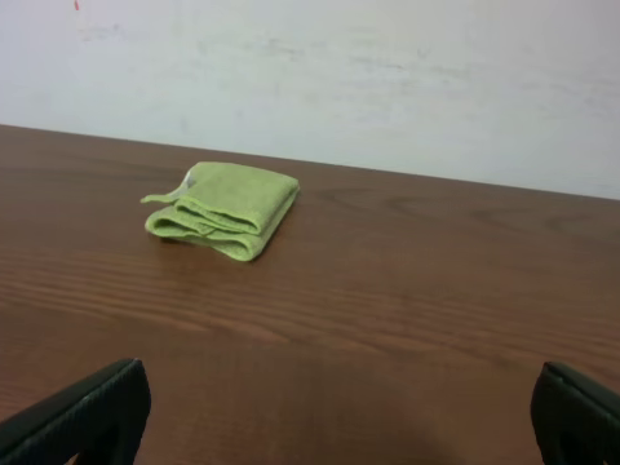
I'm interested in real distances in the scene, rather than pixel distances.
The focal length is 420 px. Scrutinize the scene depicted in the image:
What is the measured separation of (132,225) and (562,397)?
0.44 metres

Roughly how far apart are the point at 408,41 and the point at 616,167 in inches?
14.08

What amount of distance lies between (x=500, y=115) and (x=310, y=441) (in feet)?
1.68

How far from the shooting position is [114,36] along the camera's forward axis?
612 millimetres

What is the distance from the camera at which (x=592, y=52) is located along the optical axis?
1.715ft

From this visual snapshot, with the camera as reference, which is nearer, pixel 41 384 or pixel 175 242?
pixel 41 384

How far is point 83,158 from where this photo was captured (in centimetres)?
58.5

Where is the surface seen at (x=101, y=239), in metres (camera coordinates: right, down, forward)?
(-0.206, 0.007, 0.429)

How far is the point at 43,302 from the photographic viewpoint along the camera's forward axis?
1.147ft

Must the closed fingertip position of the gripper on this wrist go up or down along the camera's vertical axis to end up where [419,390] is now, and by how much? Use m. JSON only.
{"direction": "down", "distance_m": 0.079}

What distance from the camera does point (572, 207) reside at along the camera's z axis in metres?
0.56

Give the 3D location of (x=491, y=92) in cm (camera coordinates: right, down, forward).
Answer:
(25.3, -19.5, 56.6)

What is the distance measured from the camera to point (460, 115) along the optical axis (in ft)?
1.92

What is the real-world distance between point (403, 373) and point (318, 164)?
15.12 inches

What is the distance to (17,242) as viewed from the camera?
0.42 m

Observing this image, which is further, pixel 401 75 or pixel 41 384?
pixel 401 75

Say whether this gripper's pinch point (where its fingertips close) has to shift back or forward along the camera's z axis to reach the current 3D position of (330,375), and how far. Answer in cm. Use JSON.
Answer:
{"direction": "forward", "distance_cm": 20.8}

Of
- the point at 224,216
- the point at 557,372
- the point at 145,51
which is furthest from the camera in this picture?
the point at 145,51

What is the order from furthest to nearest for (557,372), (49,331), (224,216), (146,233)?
(146,233), (224,216), (49,331), (557,372)

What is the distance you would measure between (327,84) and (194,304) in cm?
38.2

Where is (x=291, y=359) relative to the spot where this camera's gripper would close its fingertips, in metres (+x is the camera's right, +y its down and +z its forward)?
(-0.019, 0.060, 0.218)

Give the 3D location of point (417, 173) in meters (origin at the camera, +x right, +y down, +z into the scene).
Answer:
(0.166, -0.090, 0.635)

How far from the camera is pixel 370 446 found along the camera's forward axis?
10.17 inches

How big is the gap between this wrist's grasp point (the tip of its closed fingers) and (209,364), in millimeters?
233

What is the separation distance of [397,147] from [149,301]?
1.367 ft

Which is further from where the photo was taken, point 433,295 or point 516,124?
point 516,124

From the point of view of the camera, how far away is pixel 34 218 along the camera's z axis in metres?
0.45
